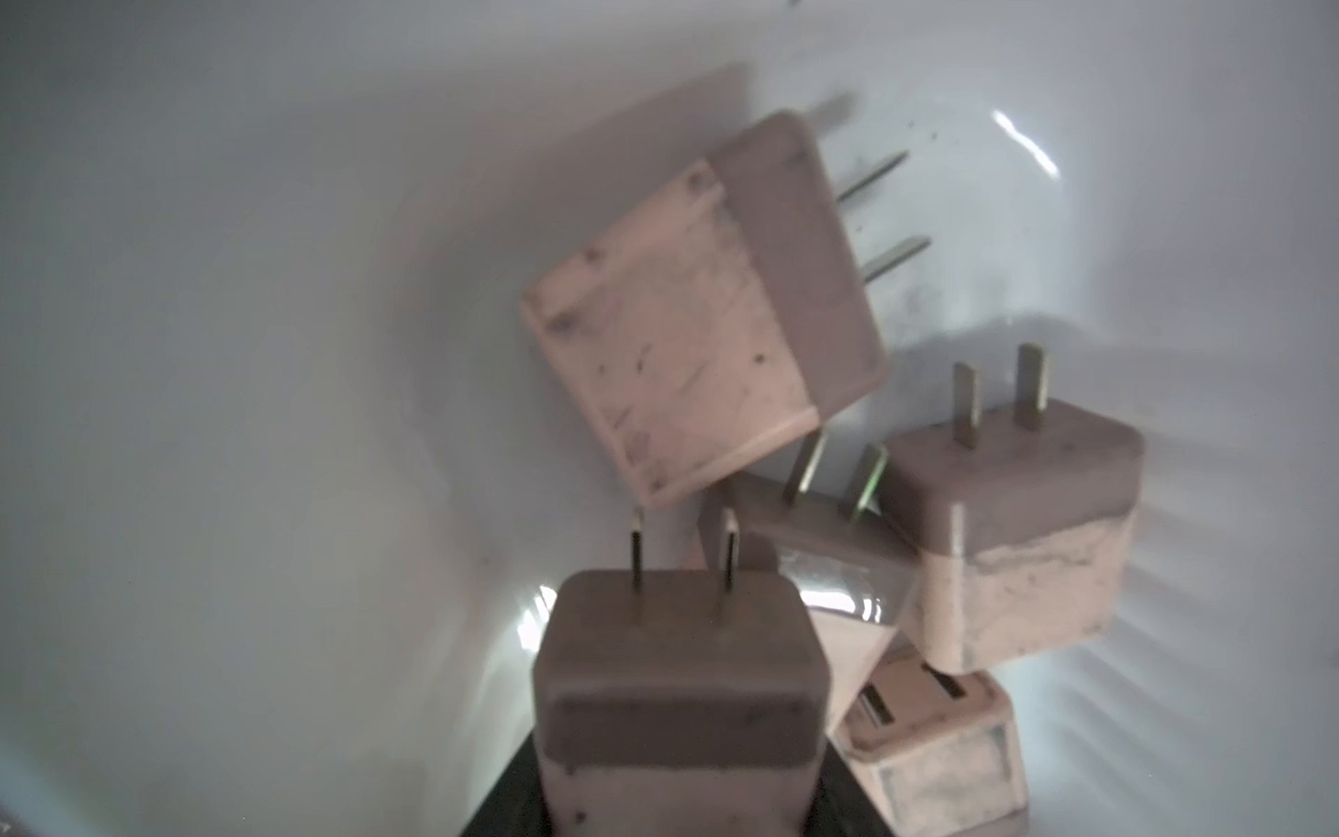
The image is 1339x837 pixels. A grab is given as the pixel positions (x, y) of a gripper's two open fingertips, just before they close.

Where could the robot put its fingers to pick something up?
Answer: [[531, 411], [901, 186]]

